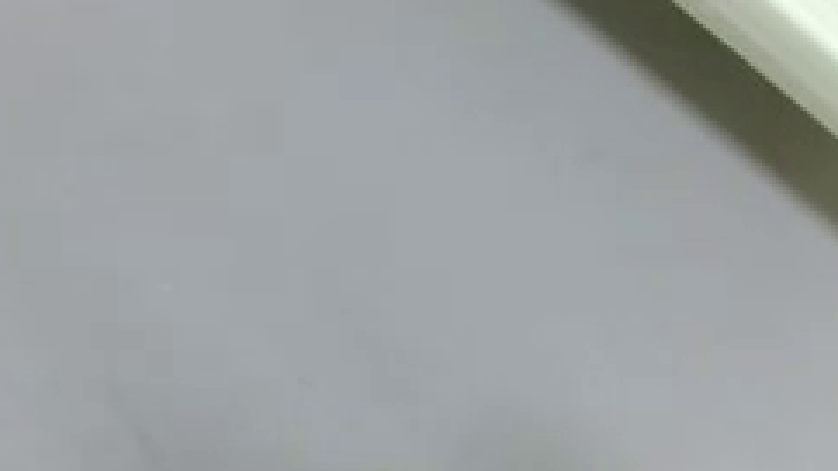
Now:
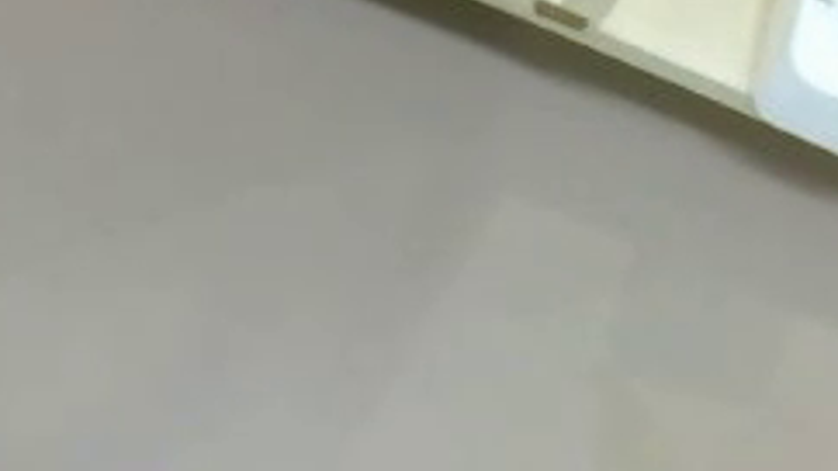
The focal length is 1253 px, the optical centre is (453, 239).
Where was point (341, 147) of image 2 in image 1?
[658, 451]
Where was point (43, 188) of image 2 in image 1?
[85, 396]
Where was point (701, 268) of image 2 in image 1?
out of view
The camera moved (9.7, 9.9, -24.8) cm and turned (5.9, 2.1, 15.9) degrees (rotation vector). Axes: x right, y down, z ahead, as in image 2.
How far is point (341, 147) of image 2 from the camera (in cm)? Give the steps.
In image 1: (658, 451)
Lens distortion: small
Without the rotation = (658, 451) rotated by (-5.9, -2.1, -15.9) degrees = (684, 524)
Disparity in y = 524 - 147 = 377 px
Pixels from centre = 524 - 239 = 285 px
Depth = (focal length * move down - pixels from centre * move ahead) / disparity = (1253 * 9.9 - 285 * (-24.8)) / 377 = (12404.7 - (-7068)) / 377 = 19472.7 / 377 = 51.7 cm
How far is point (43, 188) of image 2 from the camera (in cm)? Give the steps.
In image 1: (85, 396)
Lens distortion: too large to triangulate
Estimated depth: about 49.0 cm
